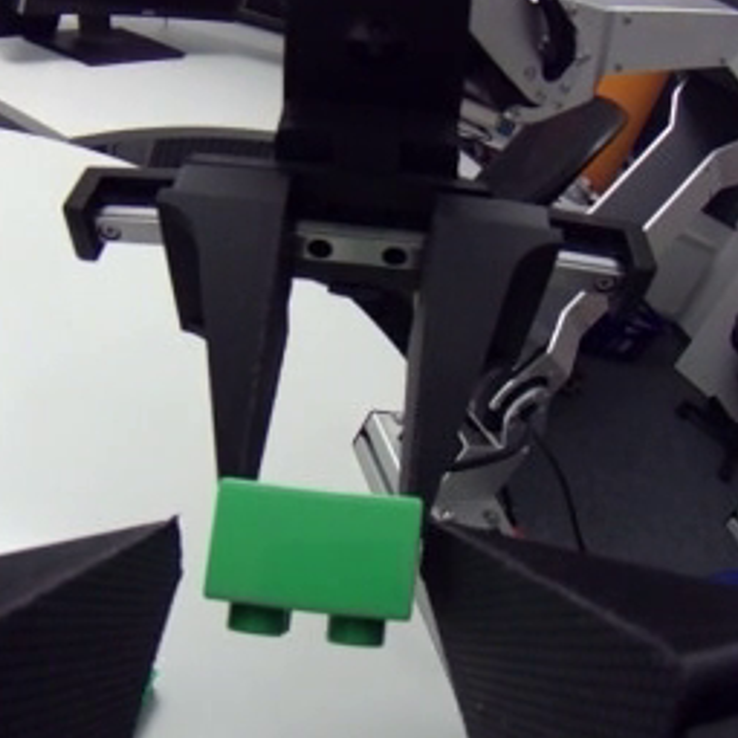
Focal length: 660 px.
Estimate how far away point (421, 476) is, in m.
0.13
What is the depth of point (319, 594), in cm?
9.4
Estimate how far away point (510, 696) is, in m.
0.07
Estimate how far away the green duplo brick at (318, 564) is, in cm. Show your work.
Physical span ≈ 3.2 cm
Opposite edges: (209, 552), (416, 575)
Span in the image = √((416 − 209)² + (575 − 552)²) = 208 px
Distance from the camera = focal length × physical span / span in the image = 660 × 3.2 / 208 = 10.2 cm
